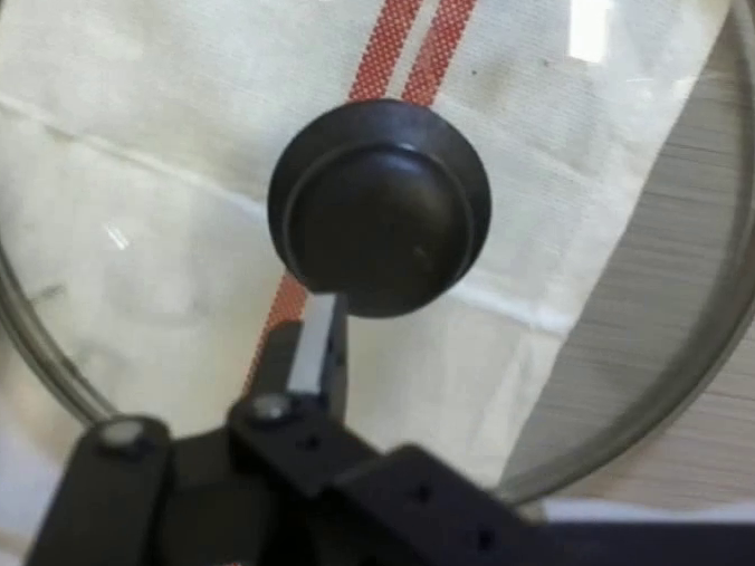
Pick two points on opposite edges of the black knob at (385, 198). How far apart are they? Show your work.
True span ≈ 5.4 cm
Edges: (308, 290), (449, 122)
Span in the image = √((449 − 308)² + (290 − 122)²) = 219 px
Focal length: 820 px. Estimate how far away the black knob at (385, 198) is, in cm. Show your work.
Distance from the camera = focal length × true span ÷ span in the image = 820 × 5.4 ÷ 219 = 20.2 cm
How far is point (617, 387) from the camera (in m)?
0.279
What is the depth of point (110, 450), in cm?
10.2
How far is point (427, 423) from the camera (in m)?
0.279
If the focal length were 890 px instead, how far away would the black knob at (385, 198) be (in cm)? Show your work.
Distance from the camera = focal length × true span ÷ span in the image = 890 × 5.4 ÷ 219 = 21.9 cm
